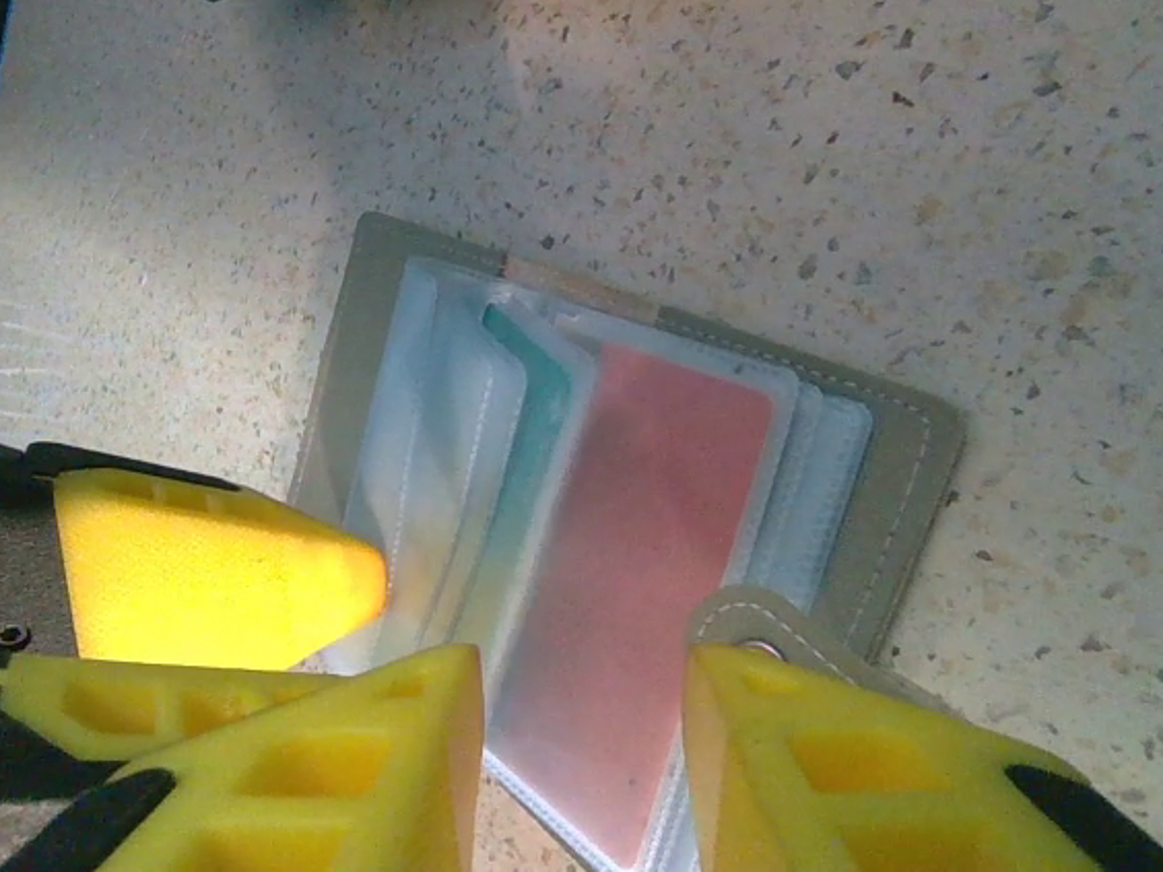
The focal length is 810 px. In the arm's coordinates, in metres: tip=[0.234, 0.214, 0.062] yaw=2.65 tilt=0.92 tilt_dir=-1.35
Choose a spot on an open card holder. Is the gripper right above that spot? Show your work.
Open card holder: pixel (895, 450)
Spot straight below the gripper: (746, 649)
Gap right in the picture: about 0.021 m
Gap up in the picture: about 0.029 m
Picture right, in the arm's axes = (cos(yaw), sin(yaw)) = (cos(2.65), sin(2.65)) = (-0.882, 0.472)
Picture up, in the arm's axes = (-sin(yaw), cos(yaw)) = (-0.472, -0.882)
Move = gap right * picture right + gap up * picture up = 0.021 * (-0.882, 0.472) + 0.029 * (-0.472, -0.882) = (-0.032, -0.016) m
Target = tip + move = (0.234, 0.214) + (-0.032, -0.016) = (0.202, 0.198) m
Distance to move = sqrt((-0.032)^2 + (-0.016)^2) = 0.036 m
Lined up (within 0.02 m)? 0.036 >= 0.02, so no
